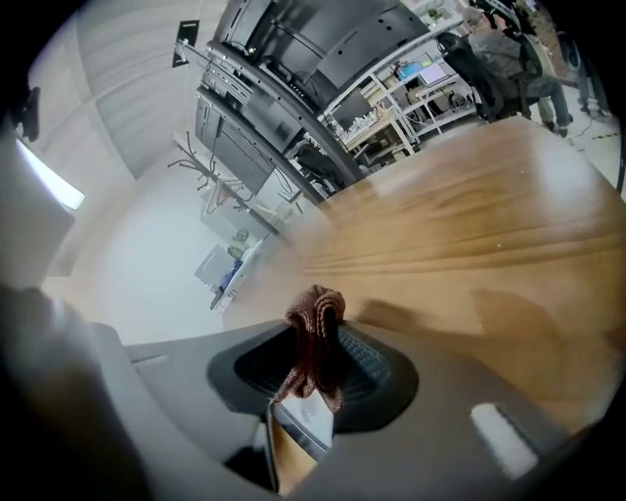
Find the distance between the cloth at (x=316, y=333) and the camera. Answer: about 3.8 inches
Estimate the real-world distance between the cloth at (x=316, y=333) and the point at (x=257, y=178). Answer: about 35.7 inches
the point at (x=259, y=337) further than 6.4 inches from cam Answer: no
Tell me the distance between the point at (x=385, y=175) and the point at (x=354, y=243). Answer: about 8.5 inches
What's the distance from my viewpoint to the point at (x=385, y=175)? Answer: about 12.5 inches
